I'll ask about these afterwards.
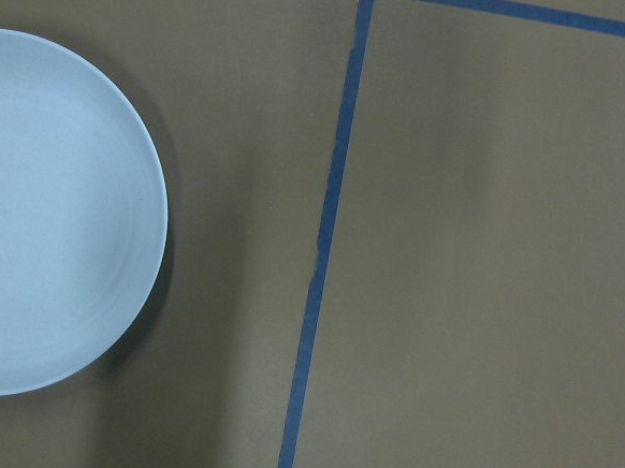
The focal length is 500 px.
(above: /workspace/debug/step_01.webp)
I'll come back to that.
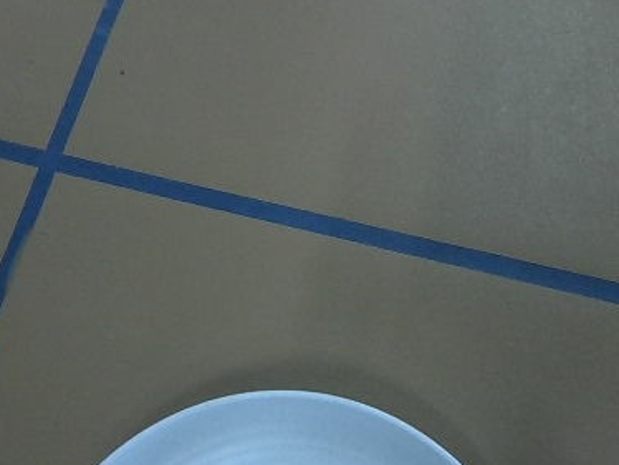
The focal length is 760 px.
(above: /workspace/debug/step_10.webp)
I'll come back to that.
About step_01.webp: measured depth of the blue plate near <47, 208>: 332 millimetres
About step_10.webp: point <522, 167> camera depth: 373 millimetres
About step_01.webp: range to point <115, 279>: 331 millimetres
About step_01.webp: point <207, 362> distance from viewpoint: 340 millimetres
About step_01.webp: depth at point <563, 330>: 341 millimetres
